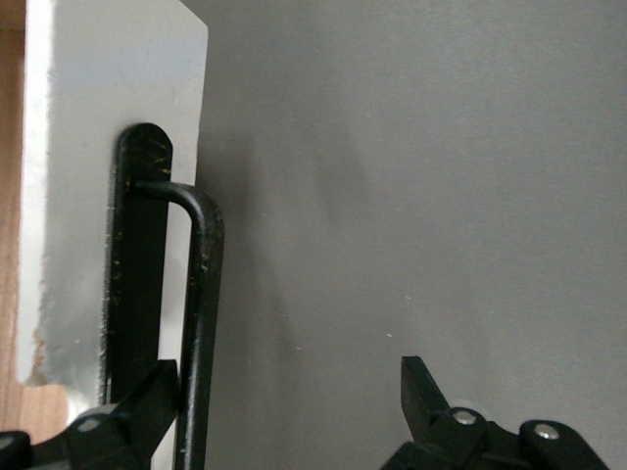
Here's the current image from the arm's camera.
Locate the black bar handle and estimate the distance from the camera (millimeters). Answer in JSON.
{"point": [200, 313], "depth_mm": 132}

